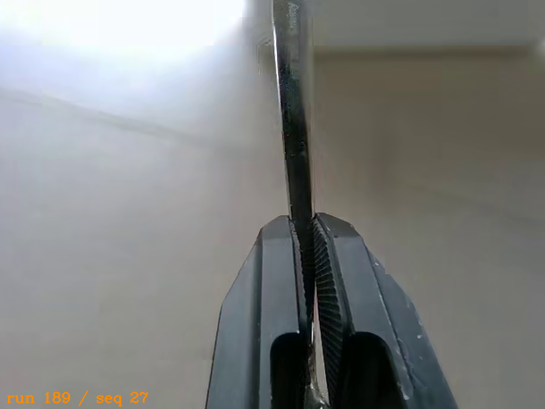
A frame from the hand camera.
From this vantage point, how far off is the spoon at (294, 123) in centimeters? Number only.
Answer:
9.1
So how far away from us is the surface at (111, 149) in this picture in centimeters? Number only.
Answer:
19.6
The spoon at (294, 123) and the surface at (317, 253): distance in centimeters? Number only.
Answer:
3.4
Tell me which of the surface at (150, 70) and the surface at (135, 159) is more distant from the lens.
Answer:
surface at (150, 70)
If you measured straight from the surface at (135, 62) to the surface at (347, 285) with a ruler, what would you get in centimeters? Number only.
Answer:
24.1
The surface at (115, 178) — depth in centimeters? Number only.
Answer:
18.4
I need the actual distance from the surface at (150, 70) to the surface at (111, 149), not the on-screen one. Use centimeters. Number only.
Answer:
7.7
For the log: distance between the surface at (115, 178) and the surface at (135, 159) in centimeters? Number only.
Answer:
1.6
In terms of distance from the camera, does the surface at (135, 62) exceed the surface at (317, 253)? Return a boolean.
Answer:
true
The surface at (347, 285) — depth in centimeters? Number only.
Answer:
6.6
